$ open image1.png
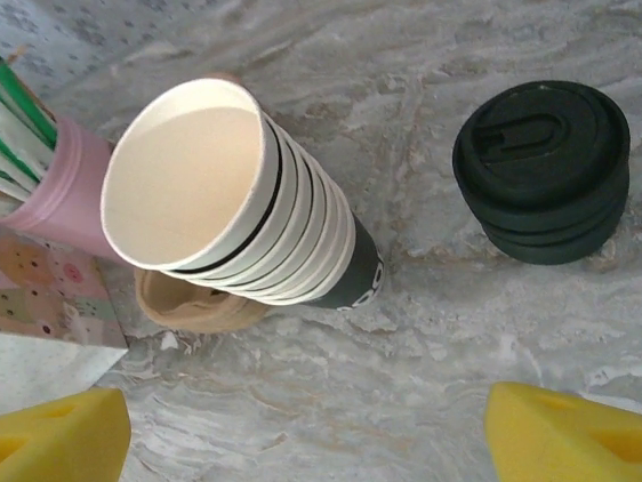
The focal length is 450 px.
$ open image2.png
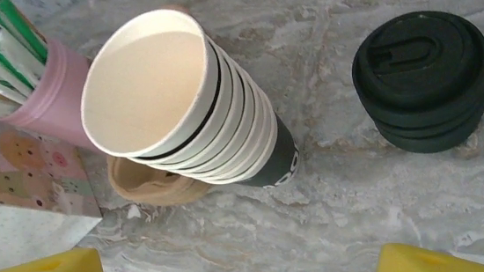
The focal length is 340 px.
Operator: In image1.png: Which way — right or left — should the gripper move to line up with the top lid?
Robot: Right.
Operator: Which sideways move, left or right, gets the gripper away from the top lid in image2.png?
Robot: Left.
